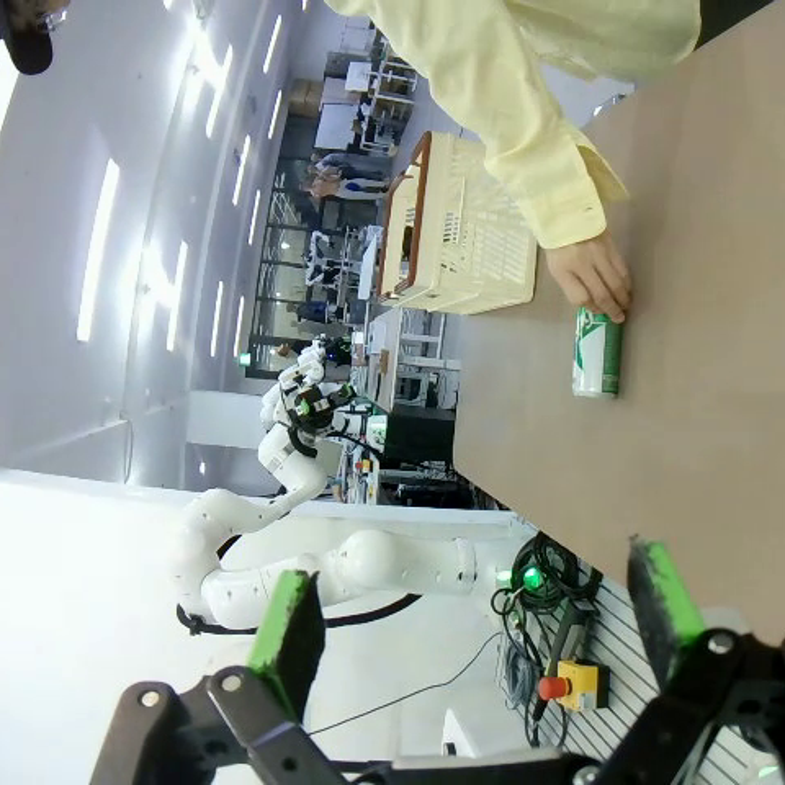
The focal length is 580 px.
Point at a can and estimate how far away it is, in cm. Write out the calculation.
Position in the image: (599, 336)
Edges: (595, 396), (599, 314)
Apparent size = √((599 - 595)² + (396 - 314)²) = 82 px
Physical size ≈ 9.6 cm
Distance from the camera = focal length × physical size / apparent size = 580 × 9.6 / 82 = 67.9 cm
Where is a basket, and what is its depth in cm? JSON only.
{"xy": [460, 246], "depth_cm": 88.7}
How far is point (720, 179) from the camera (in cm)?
50.8
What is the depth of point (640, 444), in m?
0.62
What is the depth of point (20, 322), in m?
2.15
